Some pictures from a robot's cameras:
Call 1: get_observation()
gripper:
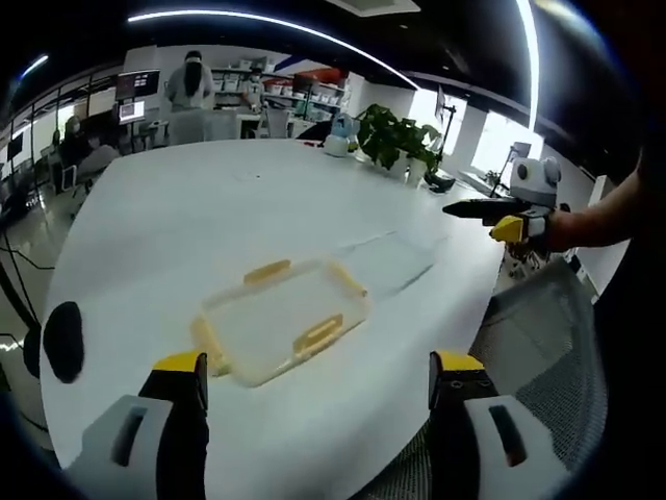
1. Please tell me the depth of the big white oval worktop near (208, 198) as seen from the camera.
Roughly 15.9 inches.
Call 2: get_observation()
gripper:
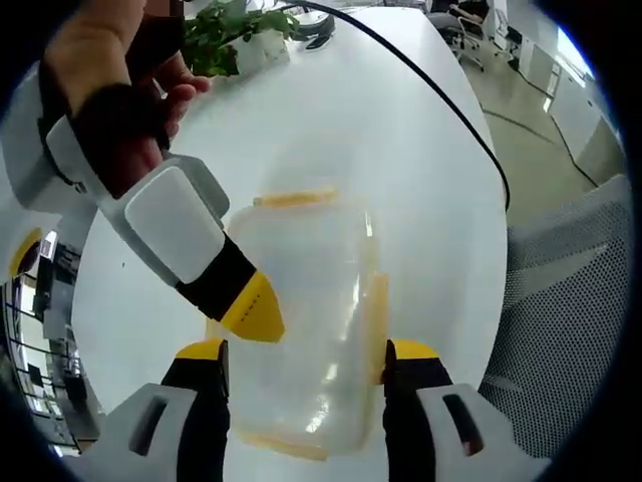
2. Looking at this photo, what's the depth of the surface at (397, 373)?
Roughly 2.6 inches.
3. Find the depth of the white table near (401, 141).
Roughly 8.8 inches.
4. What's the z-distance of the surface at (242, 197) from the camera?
Roughly 10.2 inches.
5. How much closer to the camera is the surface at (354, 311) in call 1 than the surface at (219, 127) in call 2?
4.0 inches.
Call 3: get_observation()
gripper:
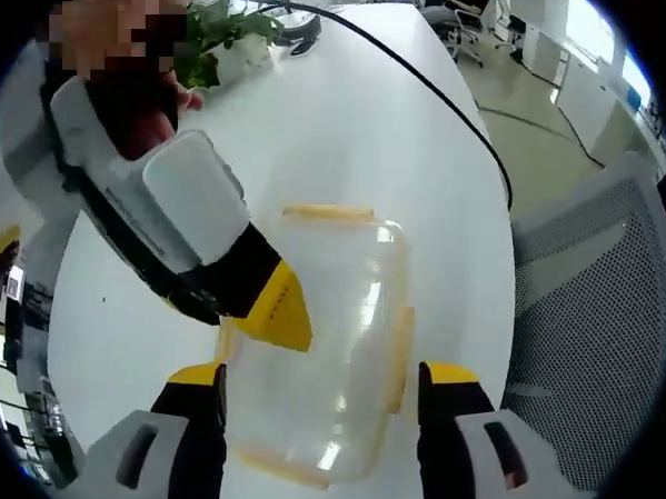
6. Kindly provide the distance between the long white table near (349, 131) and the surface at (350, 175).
Roughly 3.2 inches.
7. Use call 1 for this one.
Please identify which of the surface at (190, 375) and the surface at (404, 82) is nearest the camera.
The surface at (190, 375).
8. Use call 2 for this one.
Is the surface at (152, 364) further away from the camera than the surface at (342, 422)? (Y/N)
Y.
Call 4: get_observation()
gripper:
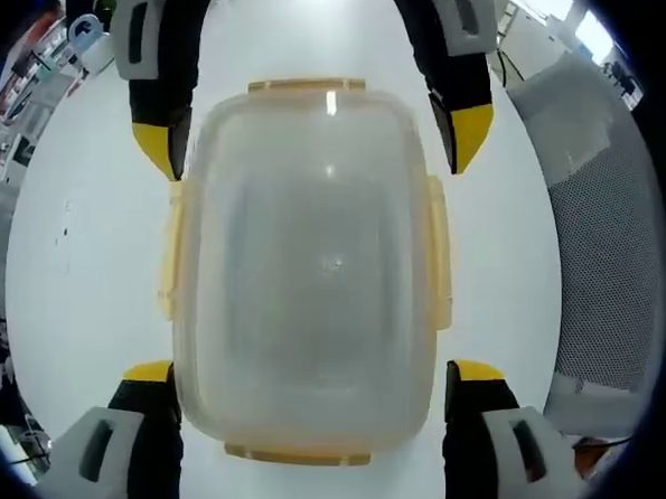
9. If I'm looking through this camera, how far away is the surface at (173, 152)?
Roughly 3.3 inches.
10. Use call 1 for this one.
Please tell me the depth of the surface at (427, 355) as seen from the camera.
Roughly 8.6 inches.
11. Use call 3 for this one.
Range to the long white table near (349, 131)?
Roughly 11.3 inches.
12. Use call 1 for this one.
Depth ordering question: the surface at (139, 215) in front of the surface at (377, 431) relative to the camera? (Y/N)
N.
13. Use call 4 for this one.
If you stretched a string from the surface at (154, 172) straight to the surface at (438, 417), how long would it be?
Roughly 12.5 inches.
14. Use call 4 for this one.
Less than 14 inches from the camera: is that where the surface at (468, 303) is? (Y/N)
Y.
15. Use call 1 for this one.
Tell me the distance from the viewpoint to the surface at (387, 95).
Roughly 201.7 inches.
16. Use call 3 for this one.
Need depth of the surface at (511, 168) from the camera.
Roughly 41.8 inches.
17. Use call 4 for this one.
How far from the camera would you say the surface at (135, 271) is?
Roughly 5.8 inches.
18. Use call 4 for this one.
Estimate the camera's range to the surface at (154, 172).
Roughly 6.5 inches.
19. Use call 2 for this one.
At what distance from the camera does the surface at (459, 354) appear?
Roughly 5.3 inches.
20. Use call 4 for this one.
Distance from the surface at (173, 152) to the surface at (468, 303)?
Roughly 7.9 inches.
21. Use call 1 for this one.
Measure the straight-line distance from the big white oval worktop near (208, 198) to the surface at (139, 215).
Roughly 6.1 inches.
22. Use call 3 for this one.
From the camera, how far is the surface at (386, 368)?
Roughly 6.8 inches.
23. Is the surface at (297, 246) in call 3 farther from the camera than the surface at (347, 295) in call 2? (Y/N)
Y.
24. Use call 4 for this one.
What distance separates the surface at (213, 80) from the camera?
Roughly 7.4 inches.
